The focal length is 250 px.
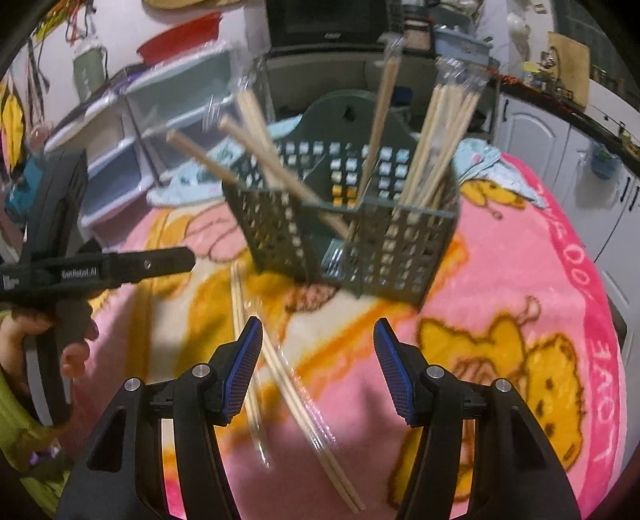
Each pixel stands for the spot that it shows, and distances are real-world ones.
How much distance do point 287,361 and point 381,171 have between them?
181mm

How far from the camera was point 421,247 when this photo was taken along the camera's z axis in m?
0.160

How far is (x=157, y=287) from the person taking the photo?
26.4 centimetres

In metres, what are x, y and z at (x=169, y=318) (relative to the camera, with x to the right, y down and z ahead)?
(-0.164, 0.061, 0.230)

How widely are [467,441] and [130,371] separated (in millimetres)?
321

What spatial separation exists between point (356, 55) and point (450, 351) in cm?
78.3

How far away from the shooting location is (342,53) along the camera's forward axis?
523 millimetres

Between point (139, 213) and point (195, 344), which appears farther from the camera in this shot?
point (139, 213)

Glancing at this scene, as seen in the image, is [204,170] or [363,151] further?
[204,170]

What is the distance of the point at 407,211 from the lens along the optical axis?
0.469 ft

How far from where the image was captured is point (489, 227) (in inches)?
10.58

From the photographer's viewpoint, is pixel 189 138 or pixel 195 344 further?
pixel 189 138

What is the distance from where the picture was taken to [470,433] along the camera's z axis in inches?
4.96

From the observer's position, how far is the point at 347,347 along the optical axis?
193 mm

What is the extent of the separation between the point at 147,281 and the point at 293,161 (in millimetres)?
244

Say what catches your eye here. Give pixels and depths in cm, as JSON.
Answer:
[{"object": "dark green perforated utensil caddy", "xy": [352, 236], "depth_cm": 17.8}]

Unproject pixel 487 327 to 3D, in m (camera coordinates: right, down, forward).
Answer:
(0.157, 0.060, 0.182)

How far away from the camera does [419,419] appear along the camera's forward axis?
61 mm
